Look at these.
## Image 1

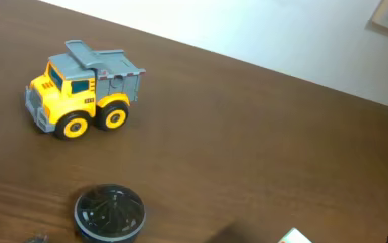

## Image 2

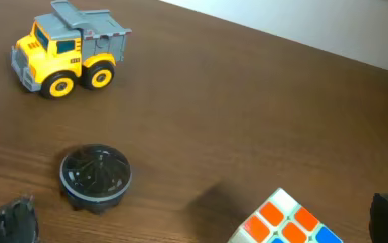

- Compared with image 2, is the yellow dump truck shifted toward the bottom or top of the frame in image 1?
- bottom
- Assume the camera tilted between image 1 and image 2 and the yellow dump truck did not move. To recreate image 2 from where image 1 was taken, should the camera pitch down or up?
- down
